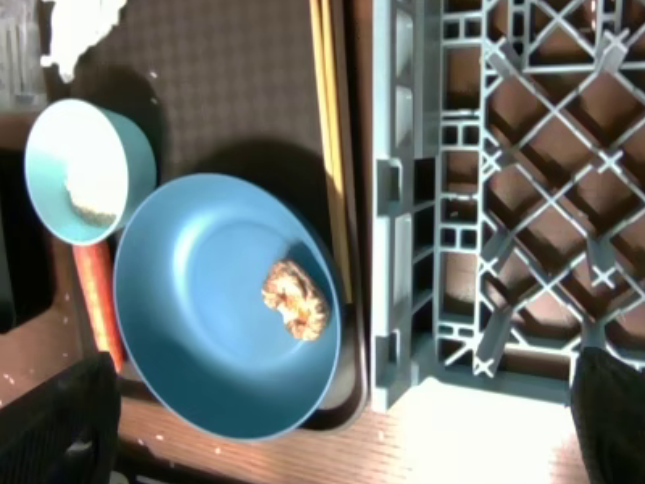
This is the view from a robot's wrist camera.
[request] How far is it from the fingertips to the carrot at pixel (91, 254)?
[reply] 17.0 inches
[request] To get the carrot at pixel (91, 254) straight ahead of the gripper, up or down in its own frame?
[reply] down
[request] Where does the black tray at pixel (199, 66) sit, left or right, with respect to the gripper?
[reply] left
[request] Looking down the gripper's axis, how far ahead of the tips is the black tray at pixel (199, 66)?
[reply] 14.1 inches
